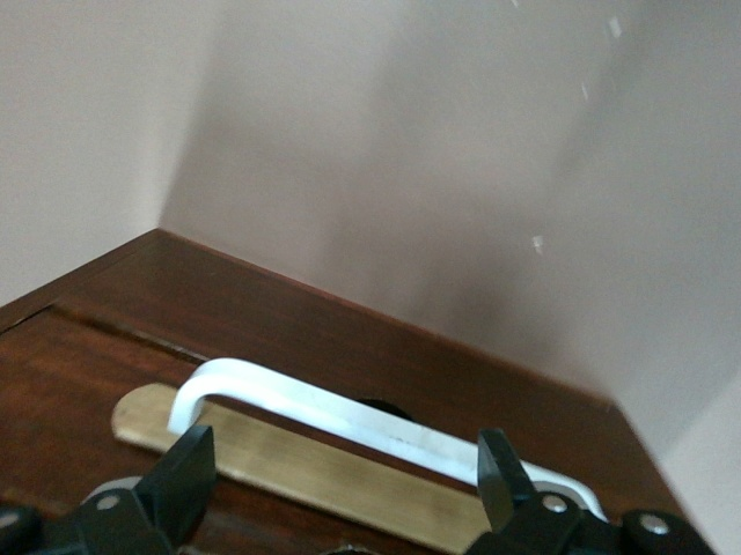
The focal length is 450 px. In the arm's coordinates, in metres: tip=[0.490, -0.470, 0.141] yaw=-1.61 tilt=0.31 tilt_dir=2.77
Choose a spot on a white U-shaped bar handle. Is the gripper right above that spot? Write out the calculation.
White U-shaped bar handle: pixel (248, 382)
Going straight down, the gripper lands at: (381, 288)
Error right in the image: about -0.031 m
Error up in the image: about 0.033 m (measured parallel to the ground, though from here the point appears below the landing spot)
Image right, in the arm's axes = (cos(yaw), sin(yaw)) = (cos(-1.61), sin(-1.61)) = (-0.039, -0.999)
Image up, in the arm's axes = (-sin(yaw), cos(yaw)) = (0.999, -0.039)
Move = error right * image right + error up * image up = -0.031 * (-0.039, -0.999) + 0.033 * (0.999, -0.039) = (0.034, 0.030) m
Target = tip + move = (0.490, -0.470) + (0.034, 0.030) = (0.524, -0.440) m
Length of the move = sqrt(0.034^2 + 0.030^2) = 0.045 m
Lined up (within 0.02 m)? 0.045 >= 0.02, so no
